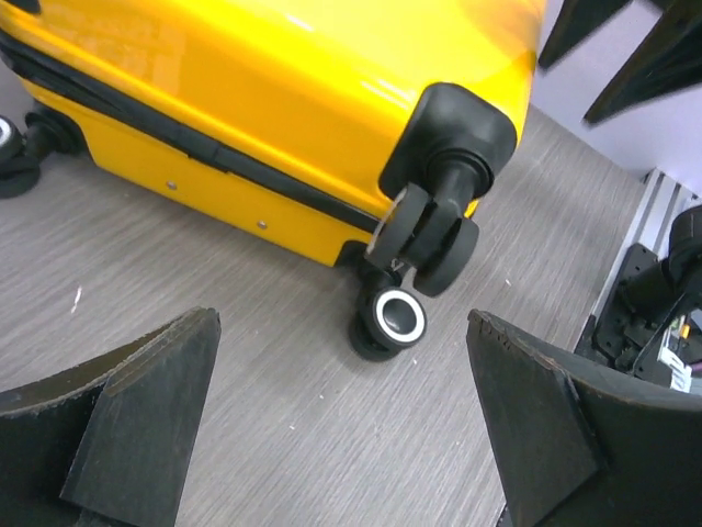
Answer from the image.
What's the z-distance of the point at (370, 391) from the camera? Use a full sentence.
The point at (370, 391) appears at a camera distance of 37.1cm.
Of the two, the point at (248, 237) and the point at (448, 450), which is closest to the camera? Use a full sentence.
Comparing the point at (248, 237) with the point at (448, 450), the nearer to the camera is the point at (448, 450).
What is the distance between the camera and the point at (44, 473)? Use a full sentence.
The point at (44, 473) has a depth from the camera of 6.4cm.
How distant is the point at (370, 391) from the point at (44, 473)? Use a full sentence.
The direct distance between the point at (44, 473) and the point at (370, 391) works out to 32.2cm.
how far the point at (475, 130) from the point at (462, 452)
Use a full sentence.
The 3D distance between the point at (475, 130) and the point at (462, 452) comes to 26.4cm.
